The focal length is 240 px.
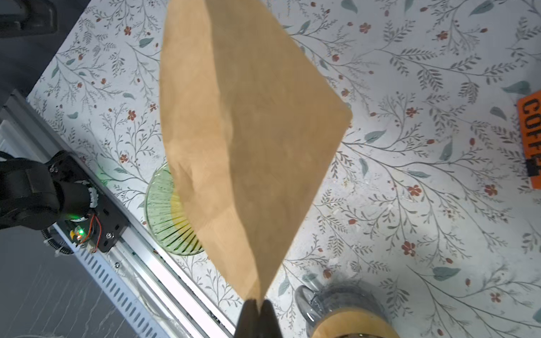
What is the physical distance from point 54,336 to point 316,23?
0.693 metres

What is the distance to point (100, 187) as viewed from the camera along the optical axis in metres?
0.441

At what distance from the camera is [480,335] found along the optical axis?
31.3cm

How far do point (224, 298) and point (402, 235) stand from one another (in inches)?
10.97

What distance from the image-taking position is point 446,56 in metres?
0.364

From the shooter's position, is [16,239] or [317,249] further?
[16,239]

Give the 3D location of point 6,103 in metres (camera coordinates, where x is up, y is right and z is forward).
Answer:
(0.138, -0.591, 0.512)

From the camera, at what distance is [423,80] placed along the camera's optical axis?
0.365 m

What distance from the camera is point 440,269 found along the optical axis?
0.330m

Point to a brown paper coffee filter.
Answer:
(243, 115)

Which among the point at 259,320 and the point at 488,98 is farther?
the point at 488,98

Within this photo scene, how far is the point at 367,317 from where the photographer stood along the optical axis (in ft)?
0.797

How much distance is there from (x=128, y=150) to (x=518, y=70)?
2.015 feet

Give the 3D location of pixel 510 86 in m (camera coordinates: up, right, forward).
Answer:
(0.103, 0.323, 0.345)

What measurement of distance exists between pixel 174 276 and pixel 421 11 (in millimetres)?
549

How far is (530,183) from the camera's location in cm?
32.6

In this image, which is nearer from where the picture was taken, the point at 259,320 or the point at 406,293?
the point at 259,320

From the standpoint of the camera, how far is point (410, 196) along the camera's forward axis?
348mm
